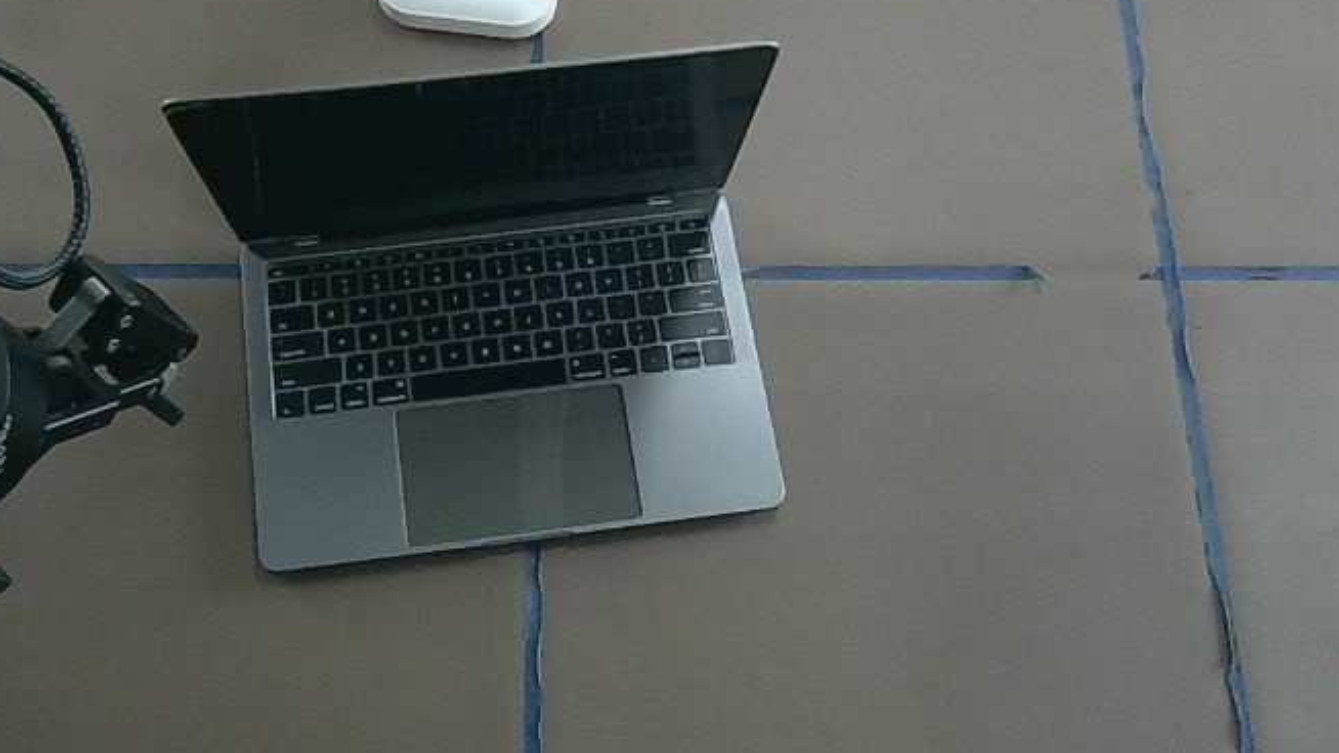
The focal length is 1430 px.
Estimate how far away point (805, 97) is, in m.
0.942
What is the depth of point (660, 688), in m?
0.804
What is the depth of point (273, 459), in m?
0.848
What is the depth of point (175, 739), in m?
0.793
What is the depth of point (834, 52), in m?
0.961
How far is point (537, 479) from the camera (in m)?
0.838
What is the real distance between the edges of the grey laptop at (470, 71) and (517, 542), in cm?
30.5
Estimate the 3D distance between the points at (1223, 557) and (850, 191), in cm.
31.7
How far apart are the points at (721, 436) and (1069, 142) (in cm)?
31.6
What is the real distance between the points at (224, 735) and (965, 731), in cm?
41.2
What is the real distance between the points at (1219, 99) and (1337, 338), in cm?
17.8
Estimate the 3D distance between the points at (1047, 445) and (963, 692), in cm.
16.3
